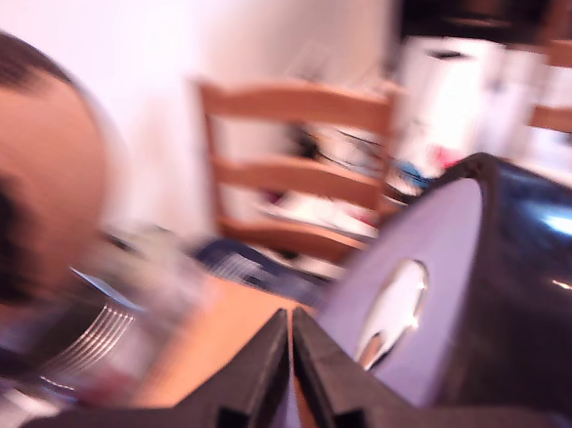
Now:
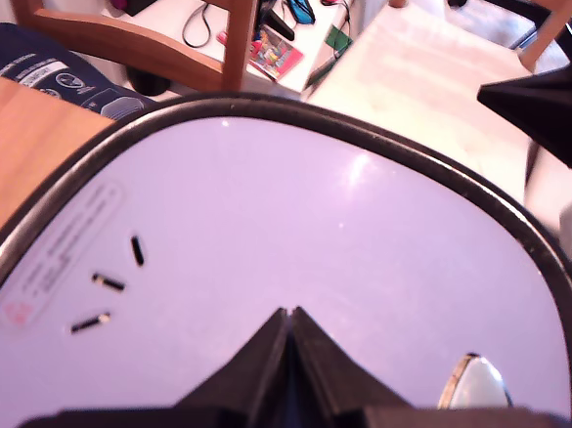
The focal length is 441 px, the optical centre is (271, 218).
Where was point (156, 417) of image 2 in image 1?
on the gripper
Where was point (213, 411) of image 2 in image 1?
on the gripper
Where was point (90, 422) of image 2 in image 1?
on the gripper
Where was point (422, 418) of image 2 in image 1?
on the gripper
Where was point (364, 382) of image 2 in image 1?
on the gripper
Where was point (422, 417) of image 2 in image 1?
on the gripper
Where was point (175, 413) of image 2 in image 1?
on the gripper
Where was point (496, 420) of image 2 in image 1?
on the gripper
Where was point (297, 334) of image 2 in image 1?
on the gripper
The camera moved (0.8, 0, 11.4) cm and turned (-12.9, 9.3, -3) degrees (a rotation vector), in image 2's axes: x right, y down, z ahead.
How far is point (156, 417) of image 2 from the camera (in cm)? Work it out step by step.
In image 1: it moves with the camera, so can't triangulate
Depth ≈ 5.7 cm
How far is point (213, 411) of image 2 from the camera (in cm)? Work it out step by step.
In image 1: it moves with the camera, so can't triangulate
Depth ≈ 5.7 cm
